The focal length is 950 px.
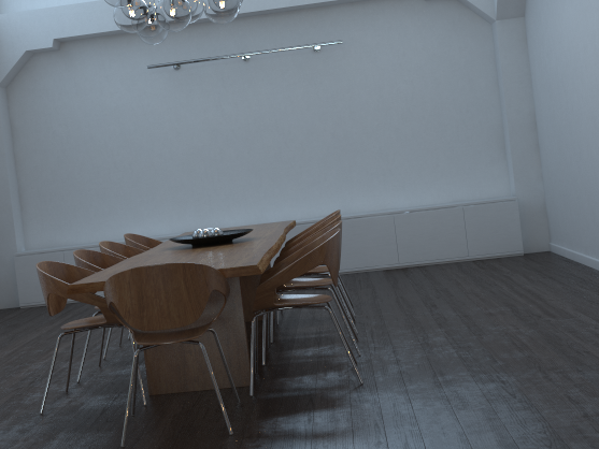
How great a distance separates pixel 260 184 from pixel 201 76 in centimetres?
141

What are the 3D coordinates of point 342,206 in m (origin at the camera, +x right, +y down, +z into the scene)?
(0.48, -0.20, 10.88)

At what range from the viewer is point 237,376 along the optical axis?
5.46 meters

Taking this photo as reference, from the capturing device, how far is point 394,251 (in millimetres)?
10430

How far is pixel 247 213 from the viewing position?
35.8 ft

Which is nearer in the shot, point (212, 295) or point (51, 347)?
point (212, 295)

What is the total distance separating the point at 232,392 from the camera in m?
5.34

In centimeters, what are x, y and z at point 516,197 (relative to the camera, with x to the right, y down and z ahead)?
(231, -30, 1037)

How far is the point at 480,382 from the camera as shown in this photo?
4.98 m

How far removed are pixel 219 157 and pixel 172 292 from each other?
6534 millimetres

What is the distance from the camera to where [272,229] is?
750 cm

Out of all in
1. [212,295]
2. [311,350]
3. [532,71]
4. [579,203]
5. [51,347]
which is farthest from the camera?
[532,71]

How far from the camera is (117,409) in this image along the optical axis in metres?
5.21

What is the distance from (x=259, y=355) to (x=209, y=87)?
16.9 feet

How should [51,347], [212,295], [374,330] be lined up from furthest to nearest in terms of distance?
[51,347] → [374,330] → [212,295]

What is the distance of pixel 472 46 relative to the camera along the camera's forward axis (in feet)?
35.2

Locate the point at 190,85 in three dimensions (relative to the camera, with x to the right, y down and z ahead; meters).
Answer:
(-1.25, -1.60, 10.85)

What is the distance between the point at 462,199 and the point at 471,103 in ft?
3.52

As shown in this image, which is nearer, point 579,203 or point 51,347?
point 51,347

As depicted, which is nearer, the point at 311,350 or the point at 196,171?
the point at 311,350

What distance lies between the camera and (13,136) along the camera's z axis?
11.0 metres

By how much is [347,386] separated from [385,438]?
105 centimetres

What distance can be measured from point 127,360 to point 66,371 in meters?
0.43
